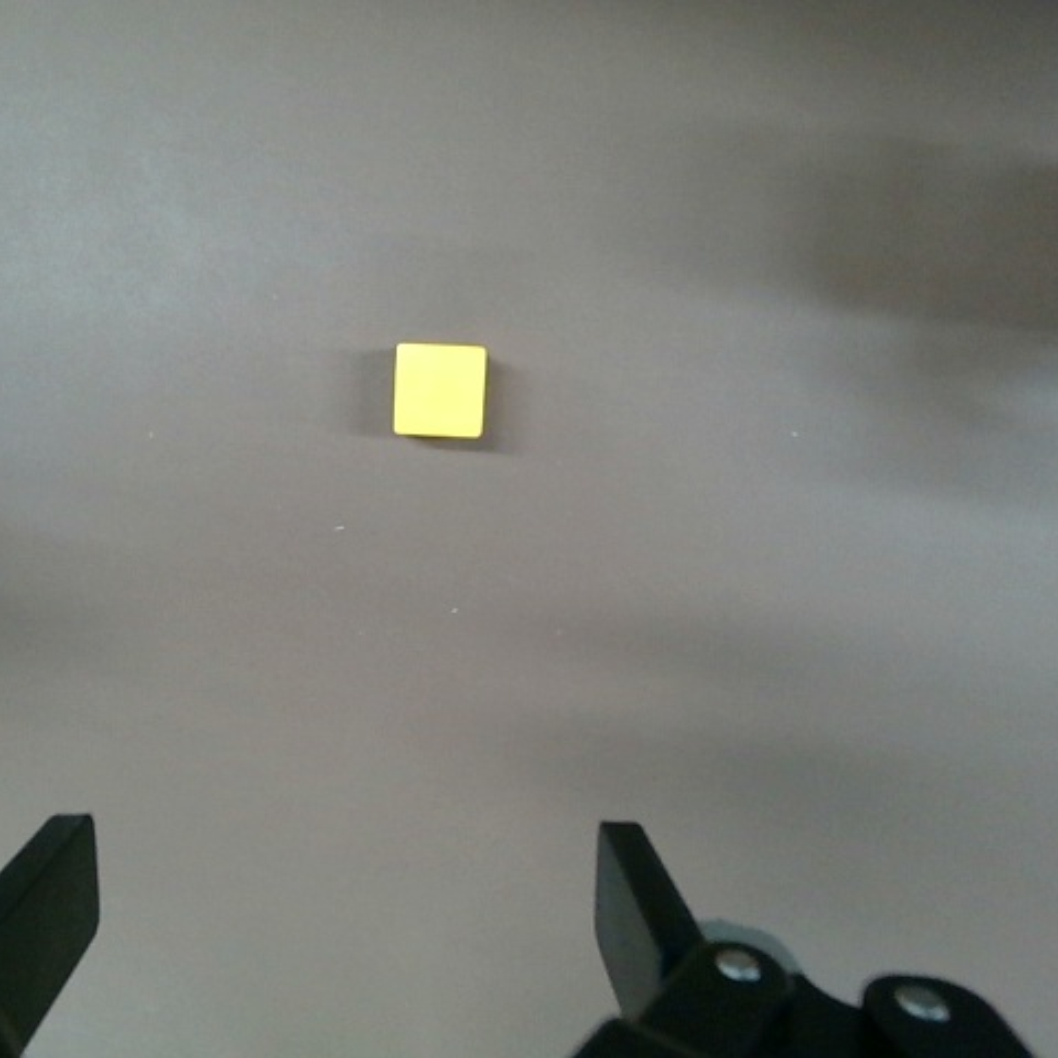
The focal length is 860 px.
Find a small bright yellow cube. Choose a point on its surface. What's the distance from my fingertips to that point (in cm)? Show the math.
Where the fingertips would meet: pixel (355, 843), depth ~ 16.4 cm
Small bright yellow cube: pixel (437, 375), depth ~ 47.1 cm
Forward = object depth - fingertip depth = 47.1 - 16.4 = 30.7 cm
Right of the fingertips ~ 2.5 cm
Down from the fingertips ~ -14.6 cm
Straight-line distance = sqrt(forward**2 + right**2 + down**2) = sqrt(30.7**2 + 2.5**2 + (-14.6)**2) = 34.1 cm
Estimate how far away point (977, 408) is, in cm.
50.3
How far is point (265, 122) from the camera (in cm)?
49.2
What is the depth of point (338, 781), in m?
0.559
